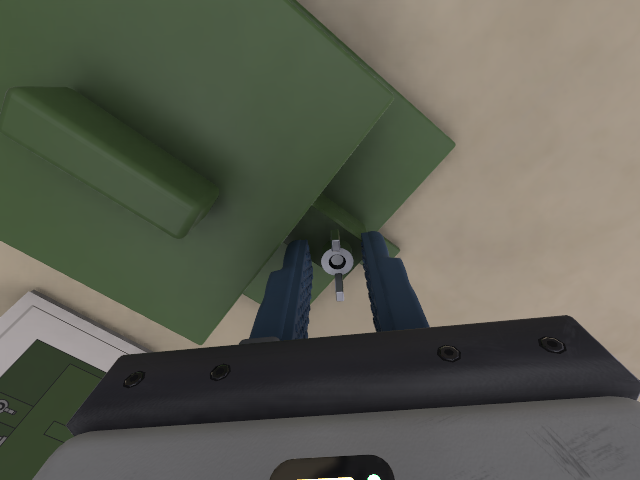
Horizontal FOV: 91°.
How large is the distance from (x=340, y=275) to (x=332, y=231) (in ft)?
0.085

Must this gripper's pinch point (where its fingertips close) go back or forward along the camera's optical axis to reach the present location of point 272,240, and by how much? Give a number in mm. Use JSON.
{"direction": "back", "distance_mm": 34}

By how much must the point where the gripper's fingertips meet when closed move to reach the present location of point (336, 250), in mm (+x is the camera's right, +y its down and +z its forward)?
(-1, -2, -21)

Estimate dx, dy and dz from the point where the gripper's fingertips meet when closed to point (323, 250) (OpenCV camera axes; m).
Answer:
(-0.007, -0.001, -0.004)

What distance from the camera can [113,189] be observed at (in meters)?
0.096

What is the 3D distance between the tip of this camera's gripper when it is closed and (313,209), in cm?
2.6

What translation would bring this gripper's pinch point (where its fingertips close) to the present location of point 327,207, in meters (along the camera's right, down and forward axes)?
(-0.004, -0.024, 0.006)

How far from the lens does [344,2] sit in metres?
0.152

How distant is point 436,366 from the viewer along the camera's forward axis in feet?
0.210

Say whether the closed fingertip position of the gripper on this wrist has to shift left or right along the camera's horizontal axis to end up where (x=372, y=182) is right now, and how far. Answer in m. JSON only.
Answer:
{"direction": "right", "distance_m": 0.022}

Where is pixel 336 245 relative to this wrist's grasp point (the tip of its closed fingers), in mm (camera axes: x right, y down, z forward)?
(-1, -4, -22)

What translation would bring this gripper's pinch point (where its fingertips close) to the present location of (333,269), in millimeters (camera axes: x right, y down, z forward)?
(-2, 8, -5)

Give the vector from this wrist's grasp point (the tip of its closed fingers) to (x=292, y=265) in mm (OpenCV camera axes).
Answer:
(-20, 5, -27)

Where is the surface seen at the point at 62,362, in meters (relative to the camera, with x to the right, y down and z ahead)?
(-0.181, 0.086, 0.220)

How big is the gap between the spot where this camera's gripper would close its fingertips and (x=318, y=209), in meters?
0.025

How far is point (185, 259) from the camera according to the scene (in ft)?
0.440

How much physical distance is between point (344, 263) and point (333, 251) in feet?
0.062

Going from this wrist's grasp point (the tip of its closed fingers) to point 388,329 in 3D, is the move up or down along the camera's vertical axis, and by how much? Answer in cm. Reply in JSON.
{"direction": "down", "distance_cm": 2.0}

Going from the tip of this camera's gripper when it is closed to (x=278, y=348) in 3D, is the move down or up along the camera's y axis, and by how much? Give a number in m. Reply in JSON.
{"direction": "down", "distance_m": 0.019}
